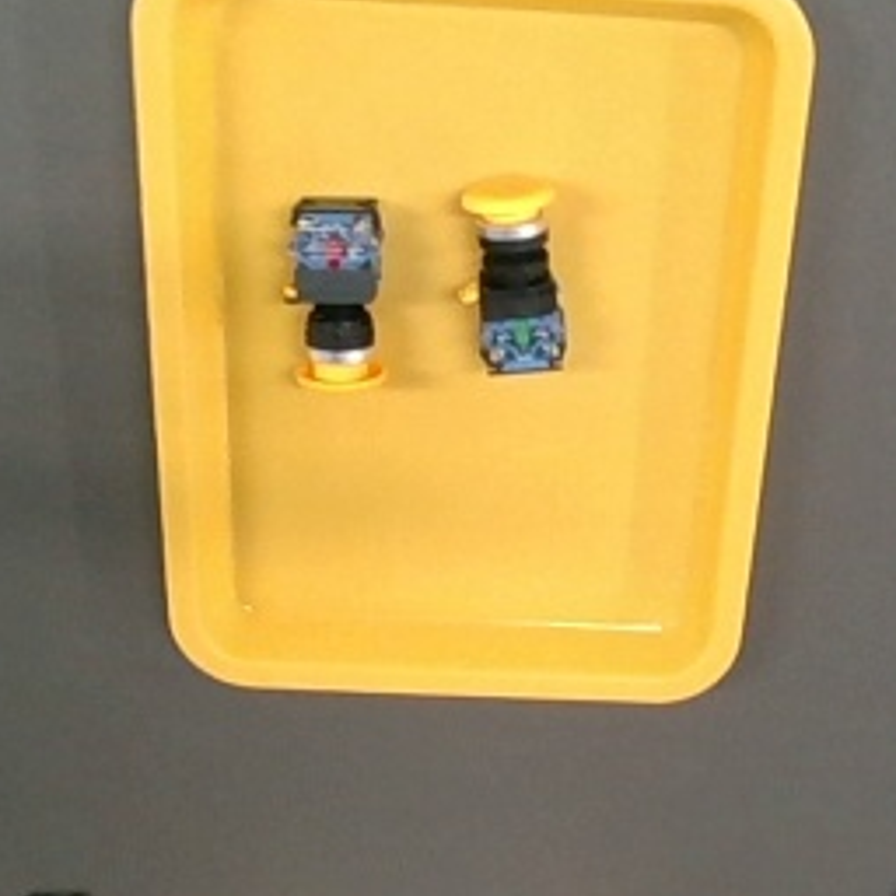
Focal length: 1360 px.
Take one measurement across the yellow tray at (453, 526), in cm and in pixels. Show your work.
Actual size ≈ 26.5 cm
Edge pixels: (149, 305), (778, 340)
Apparent size = √((778 − 149)² + (340 − 305)²) = 630 px
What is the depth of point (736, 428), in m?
0.600
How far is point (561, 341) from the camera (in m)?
0.580
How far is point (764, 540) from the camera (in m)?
0.648
